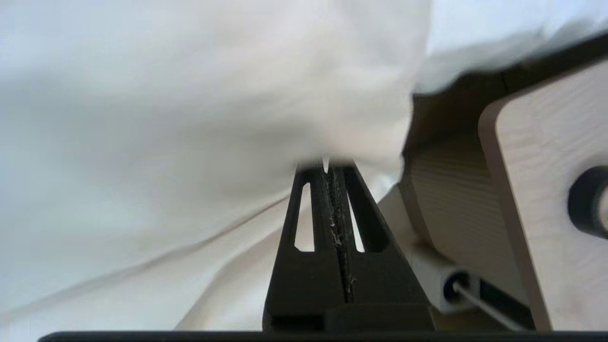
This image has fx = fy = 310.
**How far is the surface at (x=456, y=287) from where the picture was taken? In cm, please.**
approximately 71 centimeters

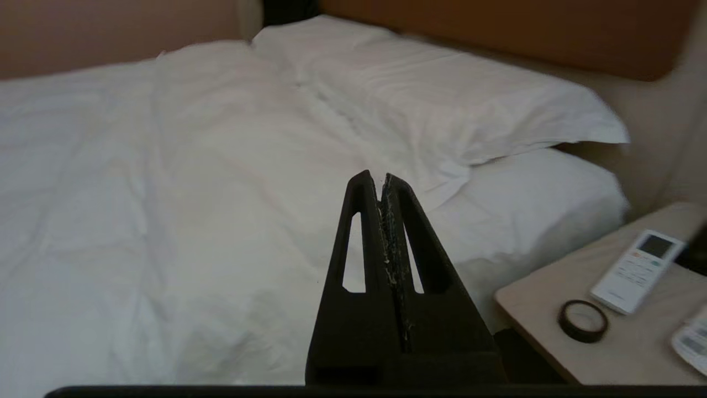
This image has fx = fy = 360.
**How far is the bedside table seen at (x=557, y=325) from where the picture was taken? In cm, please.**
approximately 50 centimeters

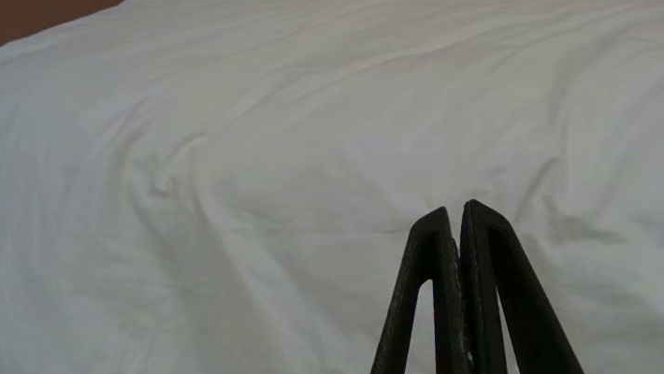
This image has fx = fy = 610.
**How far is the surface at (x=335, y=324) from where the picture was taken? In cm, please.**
approximately 46 centimeters

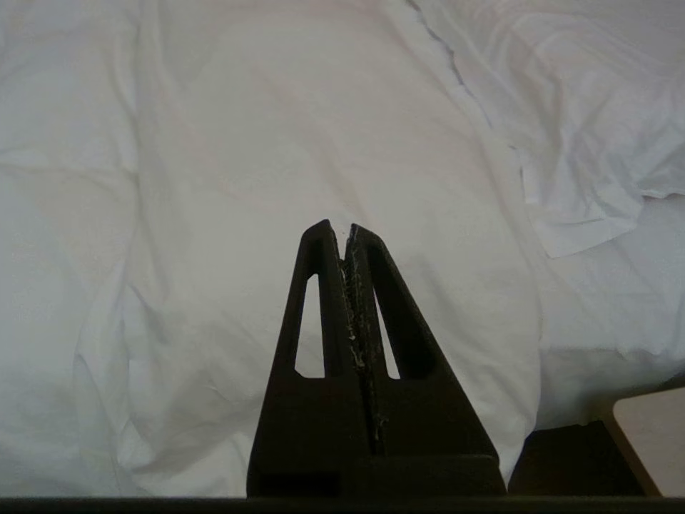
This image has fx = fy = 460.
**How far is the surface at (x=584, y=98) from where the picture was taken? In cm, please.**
approximately 54 centimeters

